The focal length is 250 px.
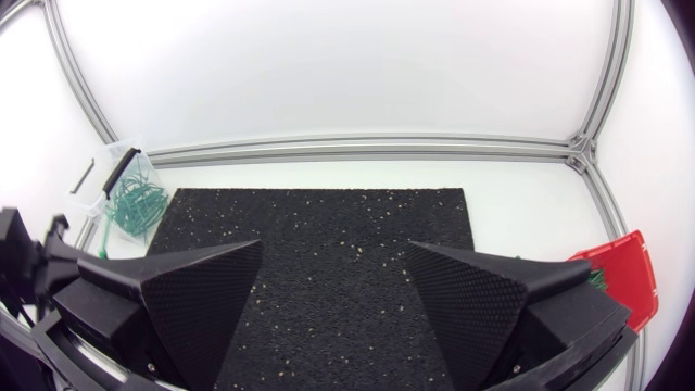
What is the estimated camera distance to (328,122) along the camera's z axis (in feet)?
1.57

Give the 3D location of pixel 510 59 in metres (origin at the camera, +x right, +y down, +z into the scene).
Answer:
(0.300, -0.215, 0.308)

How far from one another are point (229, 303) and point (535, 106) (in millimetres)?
557

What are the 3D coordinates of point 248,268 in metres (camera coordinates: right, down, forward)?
(-0.034, 0.033, 0.086)

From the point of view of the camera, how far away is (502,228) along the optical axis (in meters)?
0.33

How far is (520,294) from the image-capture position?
1.59 inches

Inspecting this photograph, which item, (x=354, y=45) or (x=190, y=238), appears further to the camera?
(x=190, y=238)

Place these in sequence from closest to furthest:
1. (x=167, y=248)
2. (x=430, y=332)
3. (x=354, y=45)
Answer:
(x=430, y=332), (x=354, y=45), (x=167, y=248)

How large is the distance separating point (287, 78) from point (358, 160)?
0.681ft

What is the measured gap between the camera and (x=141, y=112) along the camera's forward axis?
0.49 metres

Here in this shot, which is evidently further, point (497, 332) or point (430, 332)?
point (430, 332)

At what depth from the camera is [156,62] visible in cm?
37.9

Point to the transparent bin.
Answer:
(127, 196)

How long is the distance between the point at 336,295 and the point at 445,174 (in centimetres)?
29.0

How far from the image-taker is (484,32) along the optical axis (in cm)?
28.8

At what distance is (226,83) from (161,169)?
0.37 metres

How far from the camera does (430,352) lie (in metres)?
0.23

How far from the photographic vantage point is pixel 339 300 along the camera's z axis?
0.984 ft
